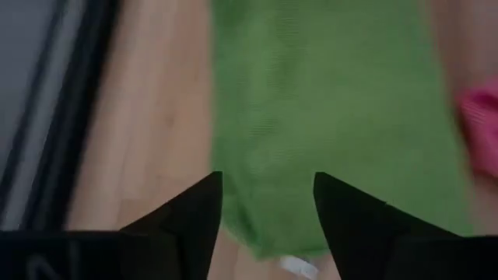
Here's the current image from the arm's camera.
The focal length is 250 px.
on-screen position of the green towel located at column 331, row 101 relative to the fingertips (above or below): Above
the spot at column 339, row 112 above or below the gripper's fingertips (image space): Above
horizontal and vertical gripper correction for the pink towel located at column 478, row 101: Right 13 centimetres; up 3 centimetres
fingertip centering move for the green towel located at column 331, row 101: Right 5 centimetres; up 2 centimetres
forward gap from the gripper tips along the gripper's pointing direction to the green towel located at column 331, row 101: 8 centimetres
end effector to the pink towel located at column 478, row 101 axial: 5 centimetres
